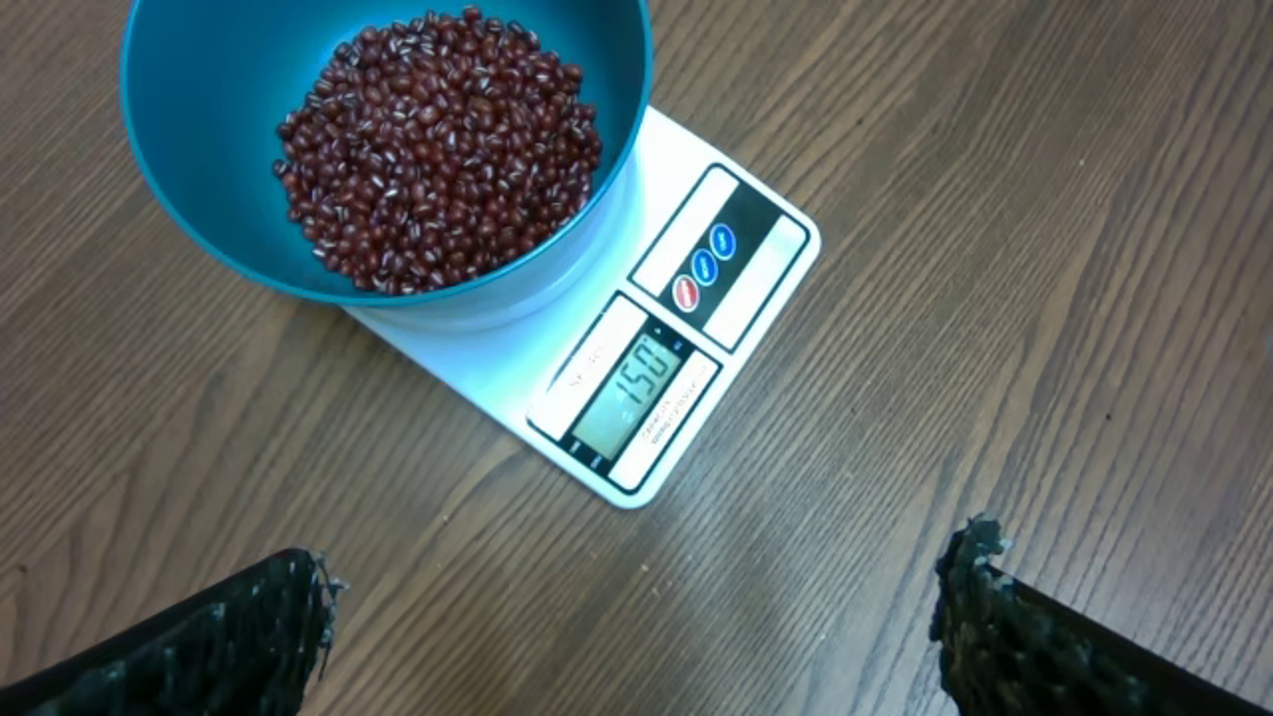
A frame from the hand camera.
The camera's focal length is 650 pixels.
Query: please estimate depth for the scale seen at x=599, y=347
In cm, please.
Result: 27.0cm
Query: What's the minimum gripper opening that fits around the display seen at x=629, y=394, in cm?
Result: 2.1cm
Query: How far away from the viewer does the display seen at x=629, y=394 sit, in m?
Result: 0.270m
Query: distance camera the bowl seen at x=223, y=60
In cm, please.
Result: 23.0cm
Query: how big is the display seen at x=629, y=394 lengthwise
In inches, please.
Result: 2.0in
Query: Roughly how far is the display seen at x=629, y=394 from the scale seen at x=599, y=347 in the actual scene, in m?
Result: 0.023m
